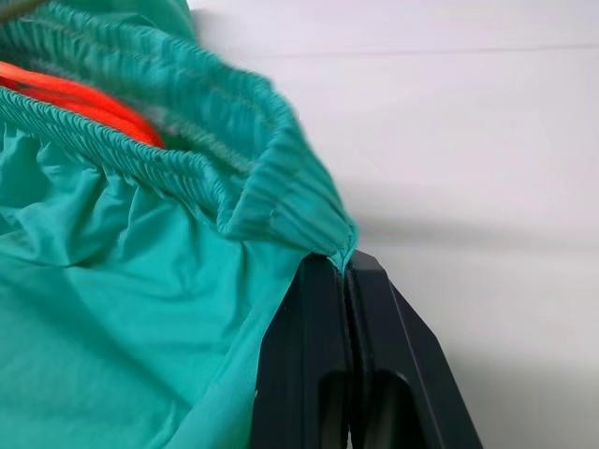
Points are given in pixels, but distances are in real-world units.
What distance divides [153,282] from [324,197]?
84mm

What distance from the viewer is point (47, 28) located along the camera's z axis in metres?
0.11

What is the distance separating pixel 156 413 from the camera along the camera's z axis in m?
0.11

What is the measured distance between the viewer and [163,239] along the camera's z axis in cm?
13.7

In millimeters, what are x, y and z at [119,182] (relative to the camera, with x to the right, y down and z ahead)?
(-67, -16, 139)

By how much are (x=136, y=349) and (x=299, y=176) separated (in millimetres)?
89

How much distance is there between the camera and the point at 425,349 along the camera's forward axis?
6.2 cm

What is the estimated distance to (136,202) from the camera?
5.41 inches

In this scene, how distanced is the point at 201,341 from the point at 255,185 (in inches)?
2.63

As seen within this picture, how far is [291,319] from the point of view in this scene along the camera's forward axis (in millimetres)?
66

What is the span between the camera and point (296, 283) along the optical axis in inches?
2.87

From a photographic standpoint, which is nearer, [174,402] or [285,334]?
[285,334]

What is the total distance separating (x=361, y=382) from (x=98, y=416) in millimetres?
95

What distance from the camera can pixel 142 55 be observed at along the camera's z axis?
0.10 meters

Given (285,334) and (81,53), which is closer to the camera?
(285,334)

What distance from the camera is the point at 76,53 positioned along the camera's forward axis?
0.11 m

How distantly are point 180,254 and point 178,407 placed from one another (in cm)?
5.0

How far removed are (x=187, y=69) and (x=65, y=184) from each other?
92mm

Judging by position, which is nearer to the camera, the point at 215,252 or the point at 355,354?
the point at 355,354

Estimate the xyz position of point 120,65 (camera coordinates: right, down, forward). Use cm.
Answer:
(-4.9, -4.4, 10.2)

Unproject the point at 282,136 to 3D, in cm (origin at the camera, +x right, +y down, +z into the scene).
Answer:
(-0.3, -1.8, 7.7)
